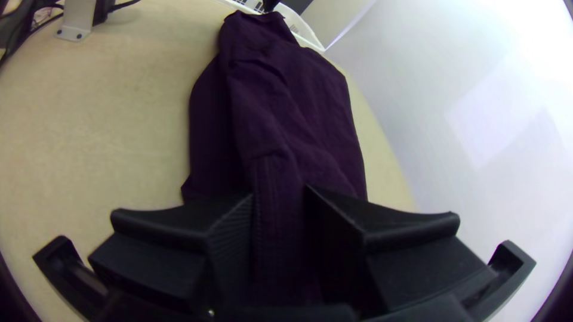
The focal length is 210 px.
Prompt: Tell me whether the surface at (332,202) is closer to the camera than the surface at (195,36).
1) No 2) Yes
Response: 2

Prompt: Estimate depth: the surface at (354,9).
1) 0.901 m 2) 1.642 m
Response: 1

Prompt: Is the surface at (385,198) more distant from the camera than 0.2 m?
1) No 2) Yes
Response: 2

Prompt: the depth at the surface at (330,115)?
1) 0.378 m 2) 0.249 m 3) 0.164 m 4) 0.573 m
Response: 2

